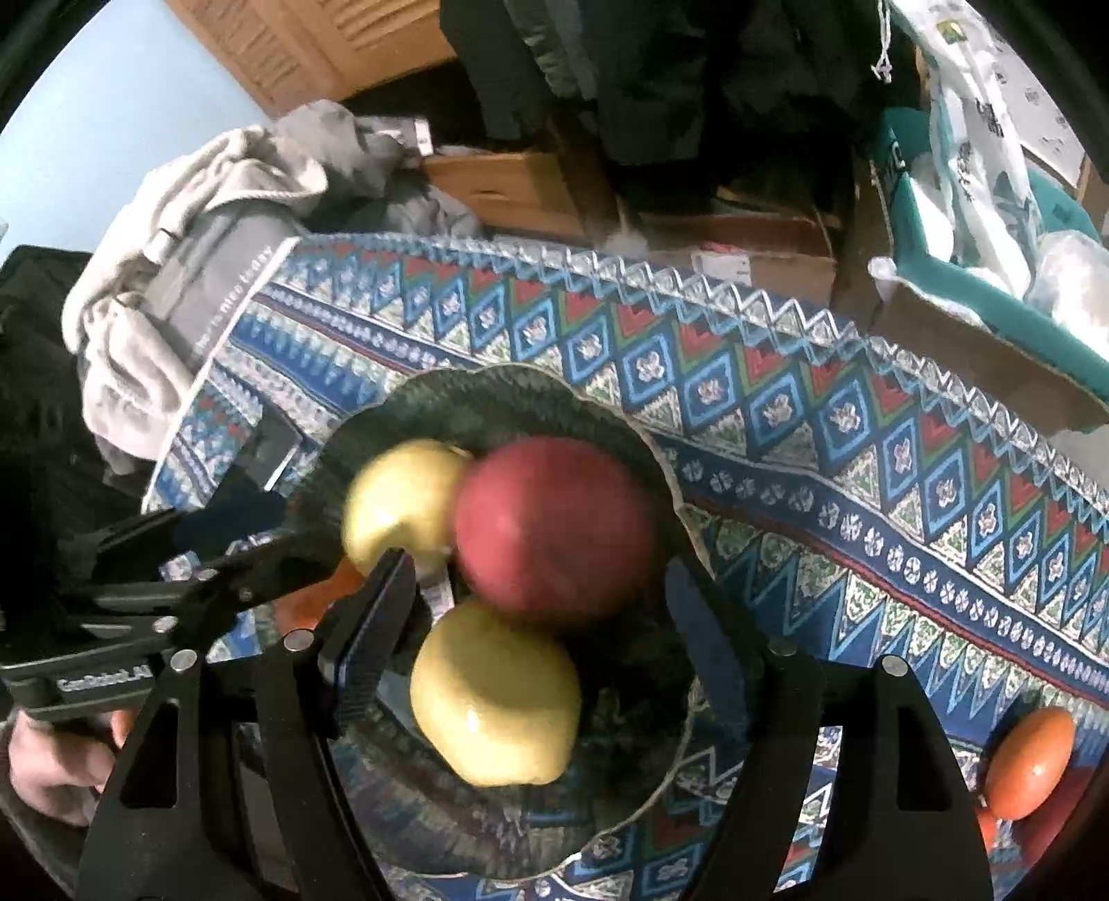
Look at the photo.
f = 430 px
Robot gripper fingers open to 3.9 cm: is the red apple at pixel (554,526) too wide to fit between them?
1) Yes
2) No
1
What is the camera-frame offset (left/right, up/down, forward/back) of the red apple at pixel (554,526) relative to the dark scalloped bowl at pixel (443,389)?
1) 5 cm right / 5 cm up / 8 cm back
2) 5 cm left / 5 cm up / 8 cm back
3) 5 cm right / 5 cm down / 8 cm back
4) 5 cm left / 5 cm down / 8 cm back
3
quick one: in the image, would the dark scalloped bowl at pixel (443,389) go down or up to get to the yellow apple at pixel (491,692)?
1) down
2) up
1
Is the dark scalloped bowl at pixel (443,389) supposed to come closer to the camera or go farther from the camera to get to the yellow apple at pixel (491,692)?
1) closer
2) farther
1
